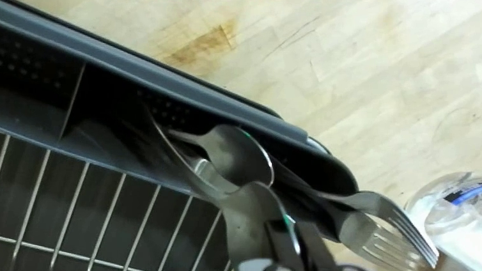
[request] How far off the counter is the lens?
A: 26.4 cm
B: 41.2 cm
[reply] B
